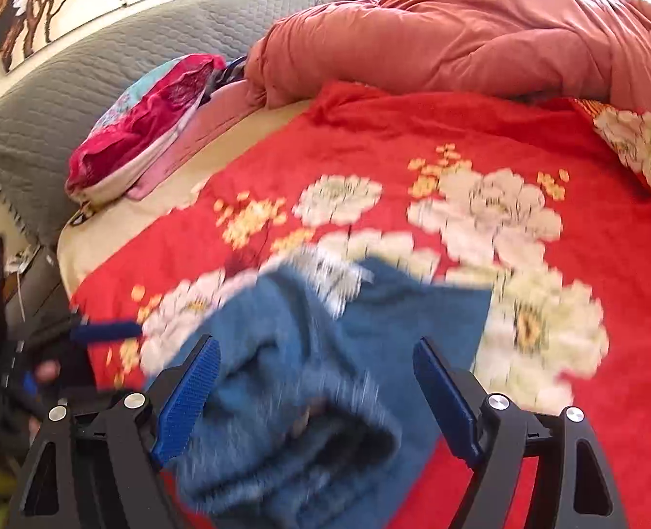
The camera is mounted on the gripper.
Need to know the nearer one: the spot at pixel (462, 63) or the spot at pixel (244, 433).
That's the spot at pixel (244, 433).
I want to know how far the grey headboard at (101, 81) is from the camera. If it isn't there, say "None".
Its depth is about 0.674 m.
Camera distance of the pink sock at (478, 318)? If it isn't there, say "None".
None
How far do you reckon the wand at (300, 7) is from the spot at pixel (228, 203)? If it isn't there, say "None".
None
